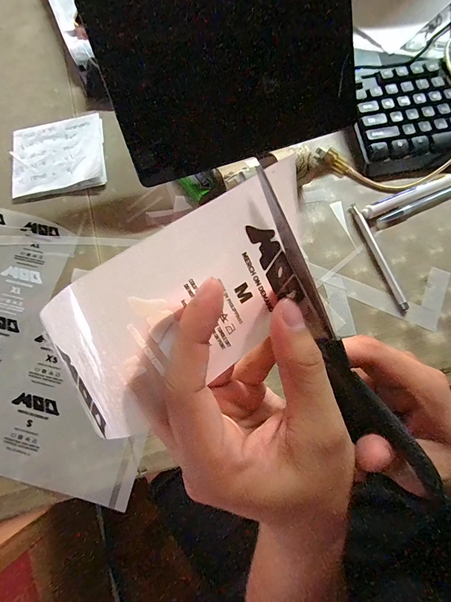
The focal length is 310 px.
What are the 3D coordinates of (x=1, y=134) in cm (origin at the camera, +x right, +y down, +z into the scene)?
(-27.4, -20.3, 37.8)

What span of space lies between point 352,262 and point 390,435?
233mm

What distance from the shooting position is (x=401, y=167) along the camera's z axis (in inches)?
14.28

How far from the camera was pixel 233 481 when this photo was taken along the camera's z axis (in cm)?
11.3

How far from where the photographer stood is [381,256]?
0.34 m

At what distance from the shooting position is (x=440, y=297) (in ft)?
1.07

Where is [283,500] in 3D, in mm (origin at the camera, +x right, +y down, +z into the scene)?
(23, 77, 120)

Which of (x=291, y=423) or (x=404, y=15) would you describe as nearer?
(x=291, y=423)

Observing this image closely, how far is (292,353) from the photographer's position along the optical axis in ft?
0.41

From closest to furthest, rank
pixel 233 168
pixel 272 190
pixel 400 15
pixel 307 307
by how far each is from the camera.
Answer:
pixel 272 190
pixel 307 307
pixel 233 168
pixel 400 15

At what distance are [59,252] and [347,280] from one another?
0.31 meters

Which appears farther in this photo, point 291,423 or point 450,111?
point 450,111

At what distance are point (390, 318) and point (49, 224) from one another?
38.0cm

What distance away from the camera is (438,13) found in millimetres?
430

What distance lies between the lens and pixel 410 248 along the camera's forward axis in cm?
34.6

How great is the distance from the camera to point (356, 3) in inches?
16.97

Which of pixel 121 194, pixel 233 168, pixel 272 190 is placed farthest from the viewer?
pixel 121 194

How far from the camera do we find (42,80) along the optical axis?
0.41 m

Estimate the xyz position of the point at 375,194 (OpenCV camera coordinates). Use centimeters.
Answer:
(17.6, -12.5, 36.5)

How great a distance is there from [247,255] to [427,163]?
356mm

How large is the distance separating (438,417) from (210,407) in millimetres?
126

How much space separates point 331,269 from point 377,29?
361 millimetres
